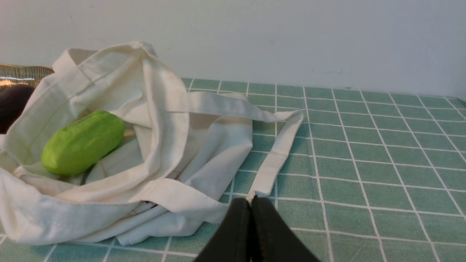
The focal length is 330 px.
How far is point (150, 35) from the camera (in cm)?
52.0
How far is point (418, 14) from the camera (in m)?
0.49
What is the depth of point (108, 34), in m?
0.52
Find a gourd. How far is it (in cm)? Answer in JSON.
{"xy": [81, 143], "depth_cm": 32.3}
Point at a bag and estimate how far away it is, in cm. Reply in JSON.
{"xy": [149, 195], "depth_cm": 27.9}
